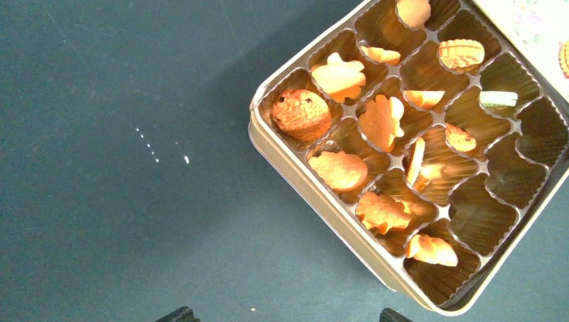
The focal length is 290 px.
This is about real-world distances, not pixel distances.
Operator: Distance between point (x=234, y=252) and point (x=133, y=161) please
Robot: 0.097 metres
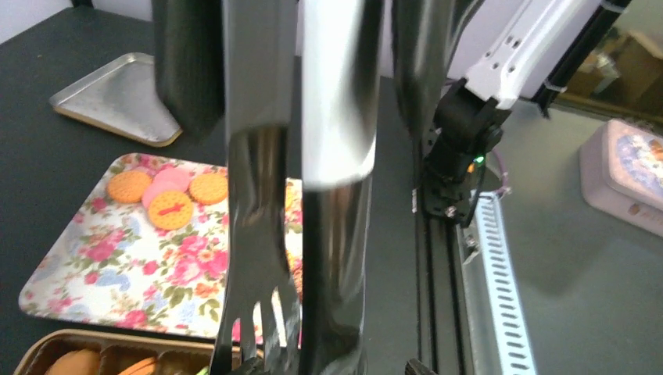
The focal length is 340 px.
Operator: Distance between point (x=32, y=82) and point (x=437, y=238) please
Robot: 0.641 metres
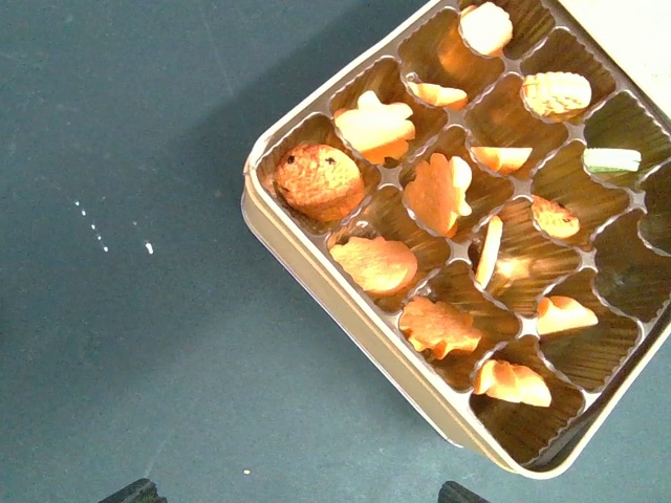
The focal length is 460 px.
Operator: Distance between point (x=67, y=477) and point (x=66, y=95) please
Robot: 0.182 metres
